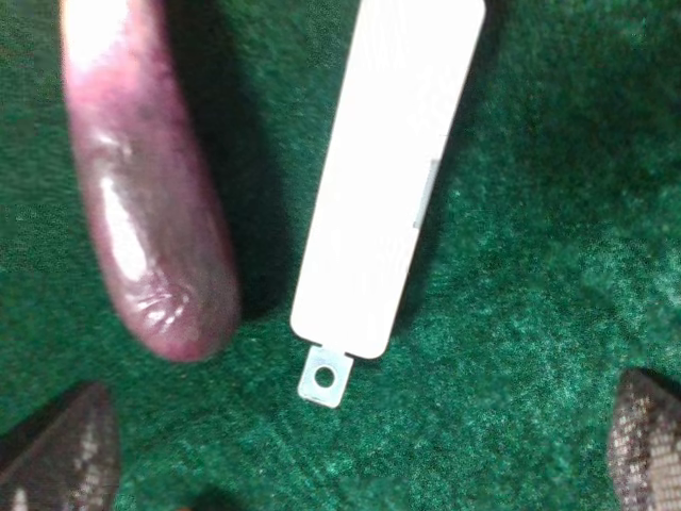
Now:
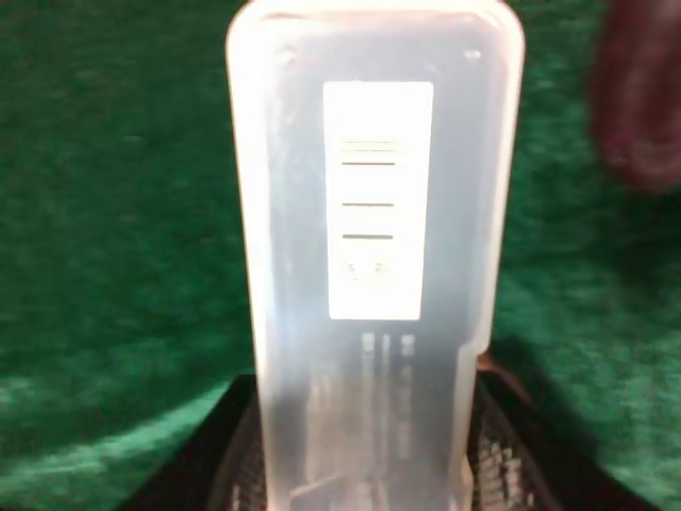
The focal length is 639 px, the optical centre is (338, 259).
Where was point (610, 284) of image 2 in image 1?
[270, 426]
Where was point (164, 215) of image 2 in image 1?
out of view
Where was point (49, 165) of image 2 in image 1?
out of view
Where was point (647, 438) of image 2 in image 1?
out of view
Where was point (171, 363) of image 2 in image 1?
out of view
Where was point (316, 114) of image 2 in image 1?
out of view
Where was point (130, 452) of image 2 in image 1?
out of view
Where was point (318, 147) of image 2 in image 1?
out of view
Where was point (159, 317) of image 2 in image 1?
out of view
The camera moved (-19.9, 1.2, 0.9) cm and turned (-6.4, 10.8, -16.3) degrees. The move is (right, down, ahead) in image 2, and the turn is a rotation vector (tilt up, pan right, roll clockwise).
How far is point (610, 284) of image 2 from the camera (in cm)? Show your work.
In image 1: (270, 426)
Lens distortion: small
Without the rotation = (270, 426) rotated by (6.4, -10.8, 16.3) degrees = (113, 315)
Shift in x = 113 - 610 = -497 px
Pixels from centre = 113 - 338 = -225 px
Depth = (focal length × move right - pixels from centre × move ahead) / shift = (639 × (-19.9) - (-225) × 0.9) / (-497) = (-12716.1 - (-202.5)) / (-497) = -12513.6 / (-497) = 25.2 cm
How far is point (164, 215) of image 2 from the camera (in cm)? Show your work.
In image 1: out of view, so can't triangulate
Estimated depth ≈ 27.7 cm
